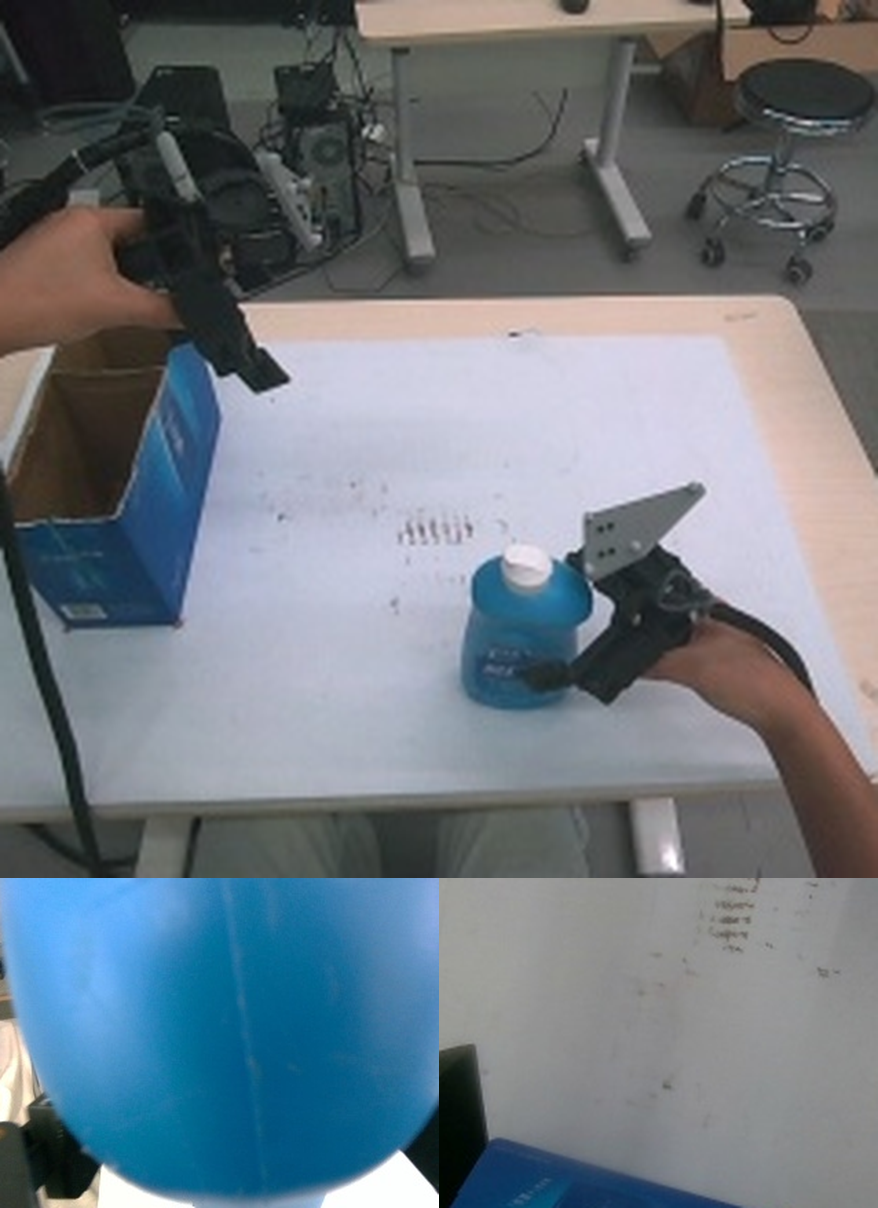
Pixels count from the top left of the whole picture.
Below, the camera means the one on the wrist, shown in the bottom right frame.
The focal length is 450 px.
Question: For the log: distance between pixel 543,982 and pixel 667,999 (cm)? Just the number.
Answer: 10.4

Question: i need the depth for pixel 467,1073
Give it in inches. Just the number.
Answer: 3.6

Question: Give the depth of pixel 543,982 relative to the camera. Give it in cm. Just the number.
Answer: 37.0

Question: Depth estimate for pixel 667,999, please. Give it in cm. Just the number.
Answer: 35.6

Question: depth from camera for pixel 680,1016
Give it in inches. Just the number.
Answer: 14.0

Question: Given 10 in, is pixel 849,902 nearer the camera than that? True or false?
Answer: False.

